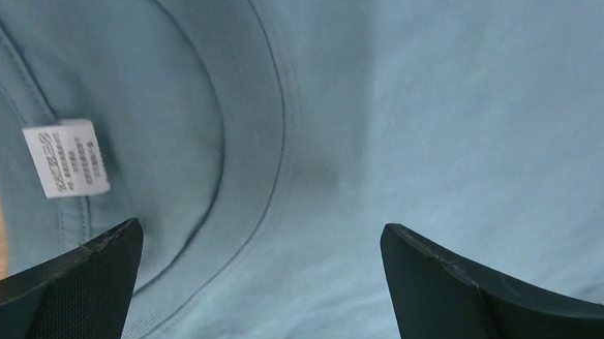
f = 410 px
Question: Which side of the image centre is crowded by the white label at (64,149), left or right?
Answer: left

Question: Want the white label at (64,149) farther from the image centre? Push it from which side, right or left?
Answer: right

